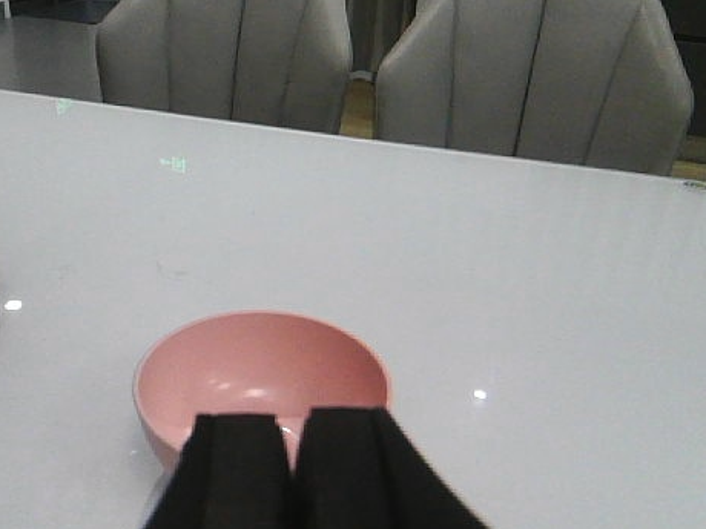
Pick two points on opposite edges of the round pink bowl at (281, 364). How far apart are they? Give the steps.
True size ~ 13.3 cm
Edges: (134, 392), (388, 382)
Apparent size = sqrt((388 - 134)**2 + (392 - 382)**2) = 254 px
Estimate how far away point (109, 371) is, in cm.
48.8
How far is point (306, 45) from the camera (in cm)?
124.7
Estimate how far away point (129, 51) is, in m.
1.295
